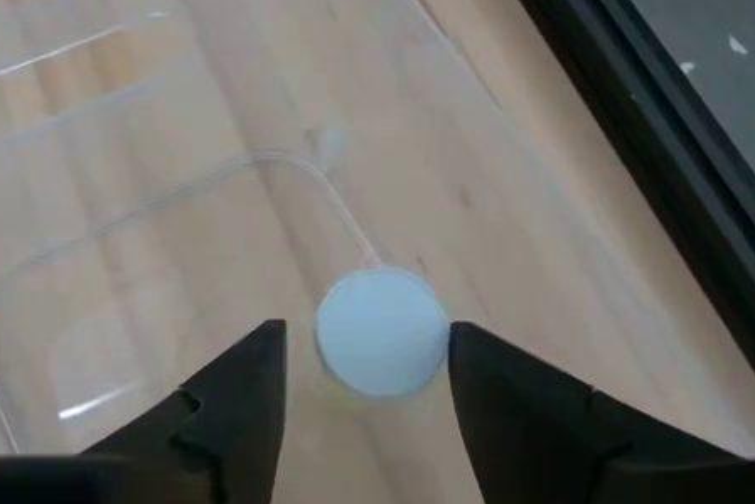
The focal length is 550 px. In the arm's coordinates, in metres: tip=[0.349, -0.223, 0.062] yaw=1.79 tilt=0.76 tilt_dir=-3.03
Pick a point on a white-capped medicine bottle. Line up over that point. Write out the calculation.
White-capped medicine bottle: at (378, 334)
Spot straight below the gripper: (375, 340)
Offset right in the picture ~ -0.001 m
Offset up in the picture ~ 0.001 m
Picture right, in the arm's axes = (cos(yaw), sin(yaw)) = (cos(1.79), sin(1.79)) = (-0.217, 0.976)
Picture up, in the arm's axes = (-sin(yaw), cos(yaw)) = (-0.976, -0.217)
Move = offset right * picture right + offset up * picture up = -0.001 * (-0.217, 0.976) + 0.001 * (-0.976, -0.217) = (-0.001, -0.001) m
Target = tip + move = (0.349, -0.223) + (-0.001, -0.001) = (0.348, -0.224) m
Distance to move = sqrt((-0.001)**2 + (-0.001)**2) = 0.001 m
Already lined up (within 0.02 m)? 0.001 < 0.02, so yes
